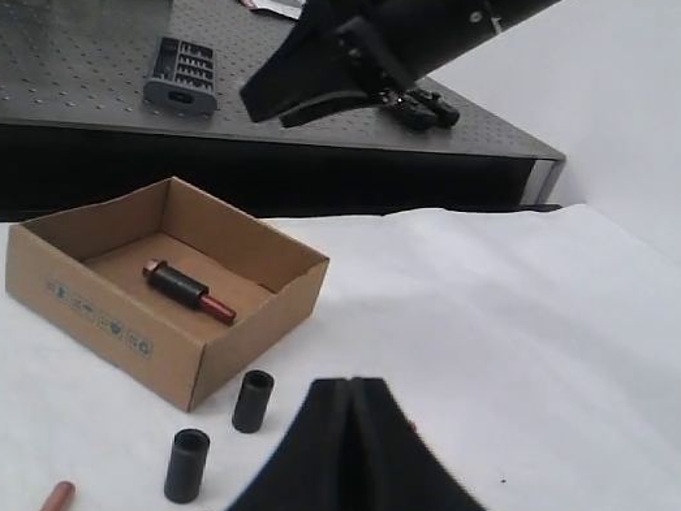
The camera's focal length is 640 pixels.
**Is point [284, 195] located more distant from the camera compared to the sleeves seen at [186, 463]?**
Yes

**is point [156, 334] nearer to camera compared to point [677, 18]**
Yes

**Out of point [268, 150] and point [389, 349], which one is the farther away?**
I think point [268, 150].

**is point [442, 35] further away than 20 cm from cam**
Yes

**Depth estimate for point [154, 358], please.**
About 36.2 cm.

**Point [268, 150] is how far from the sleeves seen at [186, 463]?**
I'd say 38.5 cm.

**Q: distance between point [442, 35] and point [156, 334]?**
Close to 22.3 cm.

